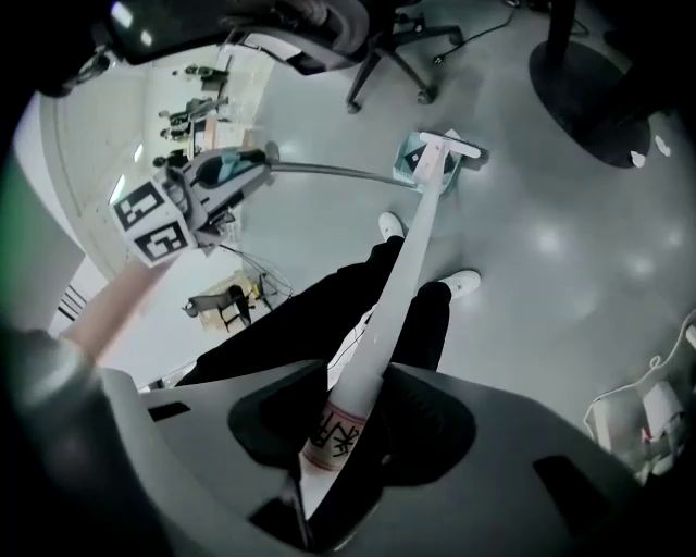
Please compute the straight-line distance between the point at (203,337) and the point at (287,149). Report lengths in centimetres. 326.3 cm
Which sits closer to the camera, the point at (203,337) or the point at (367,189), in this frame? the point at (367,189)
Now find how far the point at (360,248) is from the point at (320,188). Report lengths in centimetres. 50.9 cm
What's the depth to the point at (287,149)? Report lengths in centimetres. 111.2 cm
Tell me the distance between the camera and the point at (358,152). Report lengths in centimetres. 75.6 cm
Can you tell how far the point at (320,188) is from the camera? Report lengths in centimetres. 102.2 cm
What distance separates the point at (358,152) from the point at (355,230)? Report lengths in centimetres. 43.6 cm
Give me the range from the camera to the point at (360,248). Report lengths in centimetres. 97.1 cm
